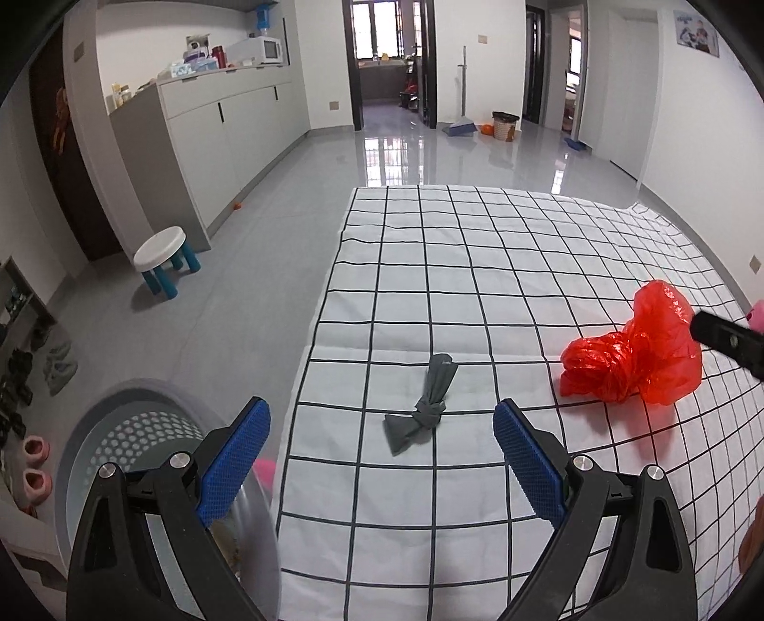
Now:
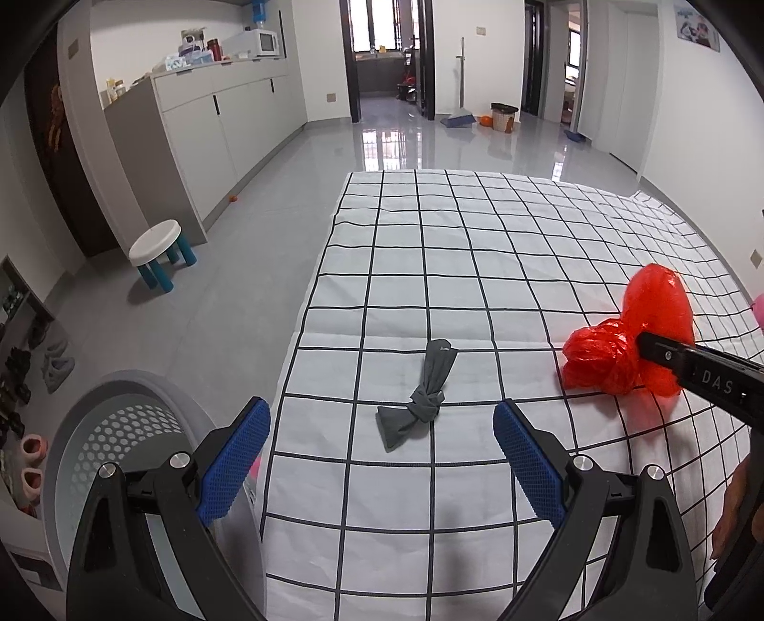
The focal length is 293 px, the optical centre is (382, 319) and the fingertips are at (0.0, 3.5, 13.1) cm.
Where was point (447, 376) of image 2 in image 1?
[448, 387]
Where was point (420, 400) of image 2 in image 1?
[424, 409]
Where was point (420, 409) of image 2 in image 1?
[423, 417]
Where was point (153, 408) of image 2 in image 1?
[168, 414]
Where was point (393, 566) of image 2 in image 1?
[398, 559]
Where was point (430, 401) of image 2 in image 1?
[433, 409]
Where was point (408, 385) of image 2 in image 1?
[412, 395]
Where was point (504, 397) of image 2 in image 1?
[503, 399]
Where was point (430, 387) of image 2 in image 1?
[433, 397]
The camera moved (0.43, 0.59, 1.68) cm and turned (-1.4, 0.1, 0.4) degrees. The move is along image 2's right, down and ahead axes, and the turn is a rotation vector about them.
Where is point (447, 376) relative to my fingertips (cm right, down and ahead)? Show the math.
In image 1: (448, 387)
Lens distortion: small
With the camera's turn undone = (448, 387) rotated by (1.4, -0.1, -0.4) degrees = (448, 379)
Parallax in y = 379 - 376 = 3 px, too small to triangulate
Depth ~ 17.6 cm
Right of the camera = (x - centre x) * depth / focal length = (447 - 382) * 17.6 / 293 = 3.9 cm
Down from the camera = (y - centre y) * depth / focal length = (376 - 319) * 17.6 / 293 = 3.4 cm
Offset = (right, down, depth) - fingertips = (3.9, 3.4, 17.6) - (0.0, 3.5, 13.1) = (3.9, -0.1, 4.5) cm
Between the fingers? no
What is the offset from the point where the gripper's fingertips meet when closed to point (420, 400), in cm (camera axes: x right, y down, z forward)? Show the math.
In image 1: (424, 409)
Lens distortion: small
With the camera's turn undone = (424, 409) rotated by (1.4, -0.1, -0.4) degrees = (424, 401)
Parallax in x = 424 - 420 = 4 px, too small to triangulate
Depth ~ 16.3 cm
Right of the camera = (x - centre x) * depth / focal length = (420 - 382) * 16.3 / 293 = 2.1 cm
Down from the camera = (y - centre y) * depth / focal length = (400 - 319) * 16.3 / 293 = 4.5 cm
Offset = (right, down, depth) - fingertips = (2.1, 4.5, 16.3) - (0.0, 3.5, 13.1) = (2.1, 1.0, 3.2) cm
Between the fingers? no
